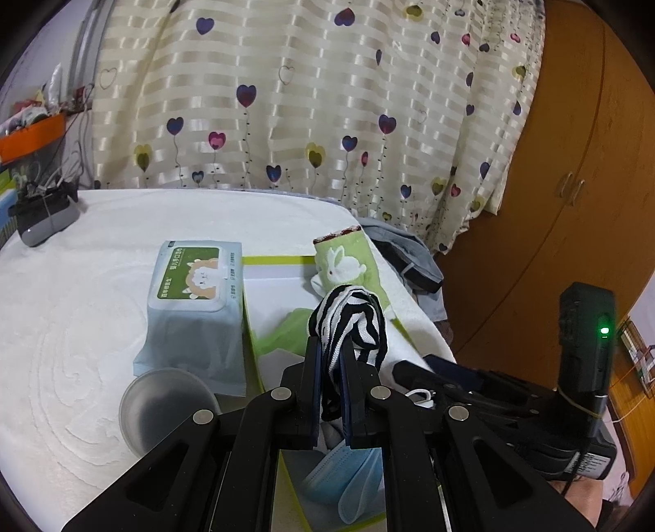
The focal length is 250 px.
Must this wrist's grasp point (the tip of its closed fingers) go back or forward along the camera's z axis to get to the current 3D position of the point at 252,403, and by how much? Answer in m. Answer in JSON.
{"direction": "back", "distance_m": 0.059}

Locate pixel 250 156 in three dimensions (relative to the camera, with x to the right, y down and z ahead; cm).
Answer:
(-20.9, -33.3, 61.0)

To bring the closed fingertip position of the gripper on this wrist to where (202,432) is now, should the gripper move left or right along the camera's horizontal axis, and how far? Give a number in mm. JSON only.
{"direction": "left", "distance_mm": 35}

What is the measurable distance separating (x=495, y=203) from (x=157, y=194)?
104.2cm

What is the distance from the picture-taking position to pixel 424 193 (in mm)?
829

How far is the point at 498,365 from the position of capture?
0.77 m

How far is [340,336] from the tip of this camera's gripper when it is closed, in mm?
20

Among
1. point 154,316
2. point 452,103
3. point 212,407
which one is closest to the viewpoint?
point 212,407

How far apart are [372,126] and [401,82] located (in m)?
0.18

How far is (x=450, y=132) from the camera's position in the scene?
677 millimetres

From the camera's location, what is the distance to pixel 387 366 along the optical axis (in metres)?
0.17

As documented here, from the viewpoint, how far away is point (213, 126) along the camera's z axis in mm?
506

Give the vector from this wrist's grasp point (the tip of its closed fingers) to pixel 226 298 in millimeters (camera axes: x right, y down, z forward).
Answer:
(-76, -19, 52)

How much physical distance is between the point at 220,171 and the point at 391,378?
2.156 ft

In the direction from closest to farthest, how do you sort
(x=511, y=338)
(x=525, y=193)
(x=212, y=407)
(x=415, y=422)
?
(x=415, y=422) → (x=212, y=407) → (x=525, y=193) → (x=511, y=338)

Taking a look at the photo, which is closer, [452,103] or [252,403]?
[252,403]

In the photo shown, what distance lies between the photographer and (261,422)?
63 mm

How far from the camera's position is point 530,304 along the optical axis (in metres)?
0.66

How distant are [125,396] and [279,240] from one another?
0.31 m

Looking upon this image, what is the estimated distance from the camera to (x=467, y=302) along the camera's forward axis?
0.93 metres

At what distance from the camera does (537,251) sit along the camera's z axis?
633 mm

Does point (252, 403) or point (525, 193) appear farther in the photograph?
point (525, 193)

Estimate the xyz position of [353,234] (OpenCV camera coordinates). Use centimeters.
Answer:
(2.8, -4.4, 25.5)

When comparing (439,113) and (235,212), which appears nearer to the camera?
(235,212)

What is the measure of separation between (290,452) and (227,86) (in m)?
0.71

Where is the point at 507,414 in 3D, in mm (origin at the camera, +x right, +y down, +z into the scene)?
(103, 78, 100)

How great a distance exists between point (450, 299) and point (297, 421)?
109.1 centimetres
